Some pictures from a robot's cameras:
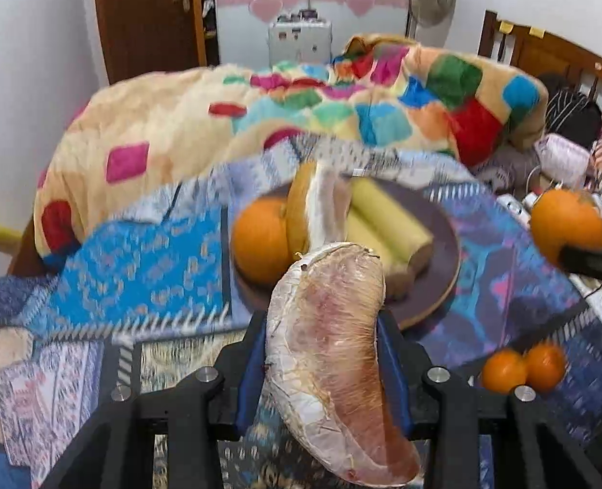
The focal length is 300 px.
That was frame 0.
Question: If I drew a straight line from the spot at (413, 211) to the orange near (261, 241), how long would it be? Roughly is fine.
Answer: I get 16 centimeters.

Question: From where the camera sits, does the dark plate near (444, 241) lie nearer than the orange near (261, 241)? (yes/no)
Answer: no

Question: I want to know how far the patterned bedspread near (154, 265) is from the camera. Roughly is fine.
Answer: The depth is 26 centimeters.

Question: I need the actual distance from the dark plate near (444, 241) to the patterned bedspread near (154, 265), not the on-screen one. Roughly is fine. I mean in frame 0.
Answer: Approximately 27 centimeters.

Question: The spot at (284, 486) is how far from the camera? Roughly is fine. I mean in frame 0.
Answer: 13 centimeters.

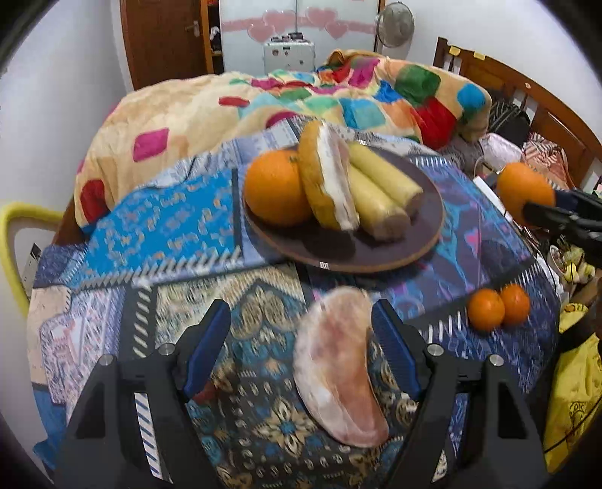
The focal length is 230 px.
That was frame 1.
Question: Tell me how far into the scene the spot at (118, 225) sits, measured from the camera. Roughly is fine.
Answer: Its depth is about 21 centimeters.

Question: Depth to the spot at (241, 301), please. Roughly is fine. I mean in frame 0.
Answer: That's 23 centimeters.

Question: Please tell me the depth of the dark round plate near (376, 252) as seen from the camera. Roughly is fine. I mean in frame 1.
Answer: The camera is 17 centimeters from the dark round plate near (376, 252).

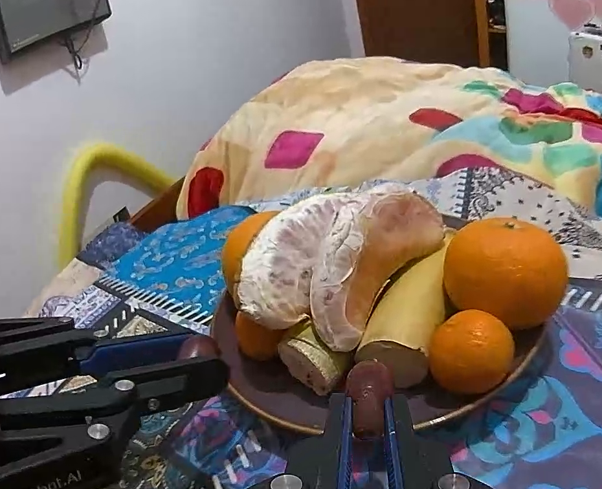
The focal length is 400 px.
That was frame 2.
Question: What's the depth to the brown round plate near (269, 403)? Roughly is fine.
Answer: The camera is 18 centimeters from the brown round plate near (269, 403).

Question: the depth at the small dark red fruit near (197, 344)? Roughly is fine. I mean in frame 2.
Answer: The small dark red fruit near (197, 344) sits about 17 centimeters away.

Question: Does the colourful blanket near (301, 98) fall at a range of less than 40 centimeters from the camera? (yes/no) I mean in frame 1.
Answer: no

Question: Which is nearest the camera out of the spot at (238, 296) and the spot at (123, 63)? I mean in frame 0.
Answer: The spot at (238, 296) is nearer.

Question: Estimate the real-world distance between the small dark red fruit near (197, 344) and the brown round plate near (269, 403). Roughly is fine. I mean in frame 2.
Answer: About 4 centimeters apart.

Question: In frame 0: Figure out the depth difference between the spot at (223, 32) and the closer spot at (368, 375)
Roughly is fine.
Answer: Close to 142 centimeters.

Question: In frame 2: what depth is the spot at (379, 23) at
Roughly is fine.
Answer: 240 centimeters.

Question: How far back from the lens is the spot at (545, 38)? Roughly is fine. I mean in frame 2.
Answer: I'd say 146 centimeters.

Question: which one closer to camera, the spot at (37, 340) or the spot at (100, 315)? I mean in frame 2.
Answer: The spot at (37, 340) is the nearer one.

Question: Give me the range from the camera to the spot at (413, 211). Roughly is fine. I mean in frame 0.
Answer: Depth: 27 centimeters.

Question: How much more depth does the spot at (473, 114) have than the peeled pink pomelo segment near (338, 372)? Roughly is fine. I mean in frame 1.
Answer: Looks like 33 centimeters.

